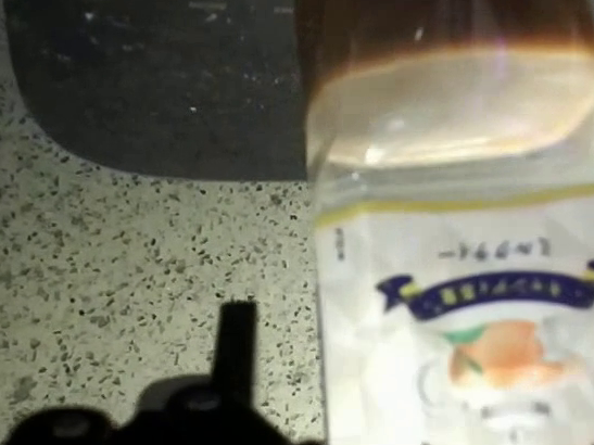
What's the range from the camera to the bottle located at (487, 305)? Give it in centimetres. 12.8
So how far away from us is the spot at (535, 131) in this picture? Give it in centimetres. 13.5
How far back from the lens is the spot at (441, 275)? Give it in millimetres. 130
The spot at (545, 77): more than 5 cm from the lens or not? yes
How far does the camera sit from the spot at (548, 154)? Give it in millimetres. 135
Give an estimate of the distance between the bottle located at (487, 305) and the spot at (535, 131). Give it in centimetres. 3.1
